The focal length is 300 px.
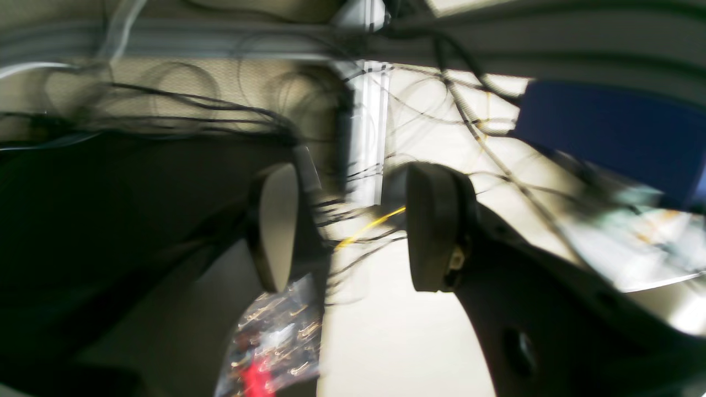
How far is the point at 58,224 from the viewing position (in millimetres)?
331

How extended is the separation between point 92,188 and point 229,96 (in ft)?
0.926

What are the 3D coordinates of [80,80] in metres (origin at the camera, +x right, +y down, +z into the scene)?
(-0.497, -0.217, 0.526)

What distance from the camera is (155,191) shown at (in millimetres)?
424

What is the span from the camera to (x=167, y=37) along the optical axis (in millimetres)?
519

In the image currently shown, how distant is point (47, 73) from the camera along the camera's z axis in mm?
511

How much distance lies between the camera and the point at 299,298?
0.294 meters

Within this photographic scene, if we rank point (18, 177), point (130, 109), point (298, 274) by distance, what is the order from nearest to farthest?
point (298, 274) → point (18, 177) → point (130, 109)

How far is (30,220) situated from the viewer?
32.6cm

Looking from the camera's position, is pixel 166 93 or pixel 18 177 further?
pixel 166 93

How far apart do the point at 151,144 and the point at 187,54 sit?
179mm

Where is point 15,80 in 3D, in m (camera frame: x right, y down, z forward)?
(-0.594, -0.210, 0.503)

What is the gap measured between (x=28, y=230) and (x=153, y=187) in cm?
13.8

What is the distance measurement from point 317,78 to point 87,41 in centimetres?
39.5

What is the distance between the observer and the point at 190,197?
424 millimetres

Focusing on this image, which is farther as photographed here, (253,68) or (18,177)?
(253,68)

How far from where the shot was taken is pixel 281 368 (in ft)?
1.005

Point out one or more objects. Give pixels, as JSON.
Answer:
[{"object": "clear plastic bag", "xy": [276, 337]}]
